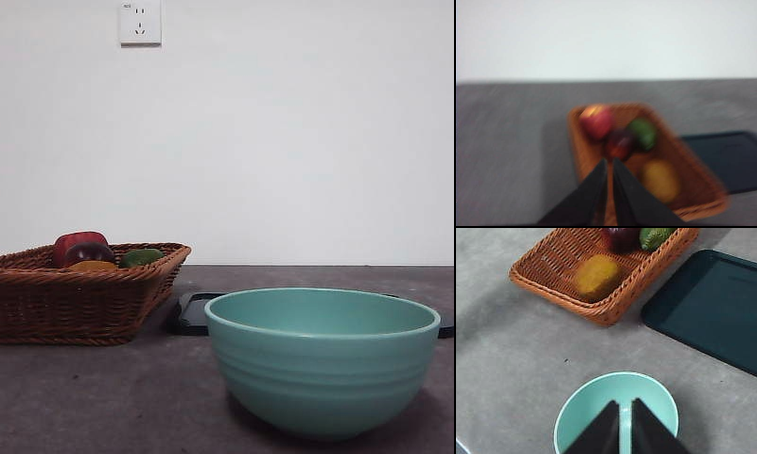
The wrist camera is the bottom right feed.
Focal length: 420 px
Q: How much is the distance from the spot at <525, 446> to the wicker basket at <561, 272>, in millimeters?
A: 280 mm
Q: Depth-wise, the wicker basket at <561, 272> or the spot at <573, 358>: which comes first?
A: the spot at <573, 358>
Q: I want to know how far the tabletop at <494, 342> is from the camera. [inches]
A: 23.6 in
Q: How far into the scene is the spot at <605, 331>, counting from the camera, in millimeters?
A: 562 mm
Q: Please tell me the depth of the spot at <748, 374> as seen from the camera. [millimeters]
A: 463 mm
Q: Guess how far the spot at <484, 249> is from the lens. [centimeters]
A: 77.2 cm
